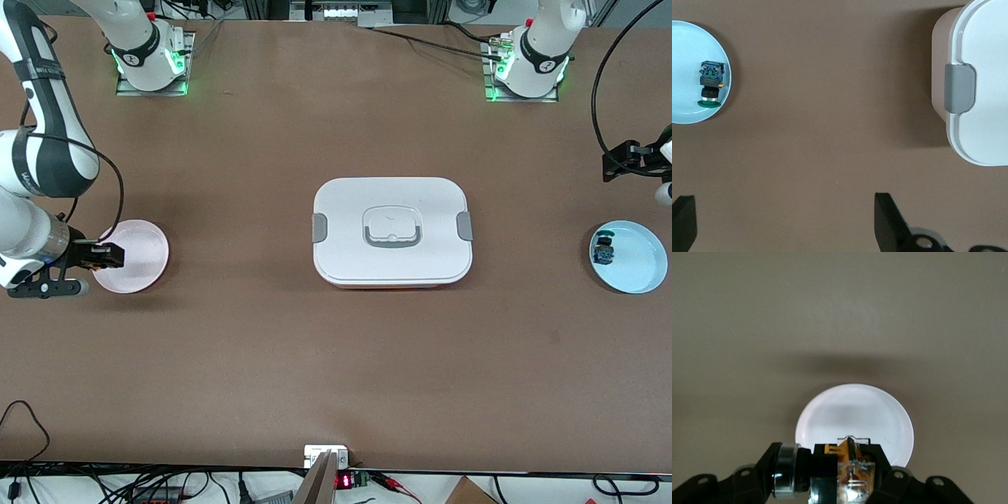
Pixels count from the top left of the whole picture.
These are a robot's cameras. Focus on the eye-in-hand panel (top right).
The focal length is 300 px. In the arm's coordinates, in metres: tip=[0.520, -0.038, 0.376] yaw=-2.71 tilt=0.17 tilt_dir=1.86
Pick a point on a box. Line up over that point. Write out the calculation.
Box: at (1006, 89)
Going straight down, the gripper lands at: (805, 65)
Gap right in the image ≈ 0.263 m
Gap up in the image ≈ -0.008 m
Image right, in the arm's axes = (cos(yaw), sin(yaw)) = (cos(-2.71), sin(-2.71)) = (-0.908, -0.418)
Image up, in the arm's axes = (-sin(yaw), cos(yaw)) = (0.418, -0.908)
Move = gap right × image right + gap up × image up = 0.263 × (-0.908, -0.418) + (-0.008) × (0.418, -0.908) = (-0.242, -0.103) m
Goal = tip + move = (0.520, -0.038) + (-0.242, -0.103) = (0.278, -0.141) m
Distance to move = √((-0.242)² + (-0.103)²) = 0.263 m
Lined up to begin with (within 0.02 m)? 0.263 ≥ 0.02, so no
